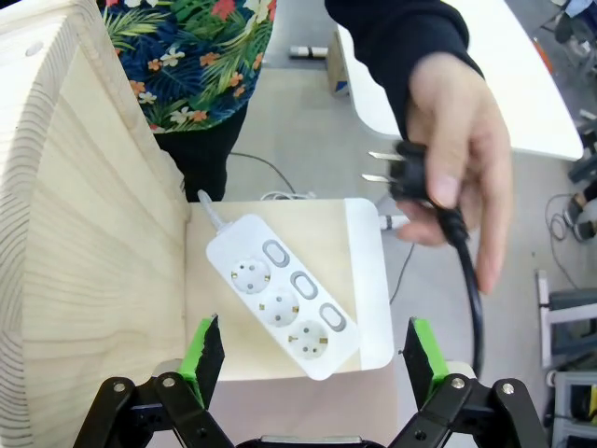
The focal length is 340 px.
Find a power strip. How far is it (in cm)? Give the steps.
Position in the image: (283, 294)
Edge pixels: (224, 227), (342, 363)
Apparent span = √((342 - 224)² + (363 - 227)²) = 180 px
Real span ≈ 17.8 cm
Depth = focal length · real span / apparent span = 340 · 17.8 / 180 = 33.6 cm
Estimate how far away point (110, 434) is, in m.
0.067
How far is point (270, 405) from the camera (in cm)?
37.3
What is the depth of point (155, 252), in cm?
24.6
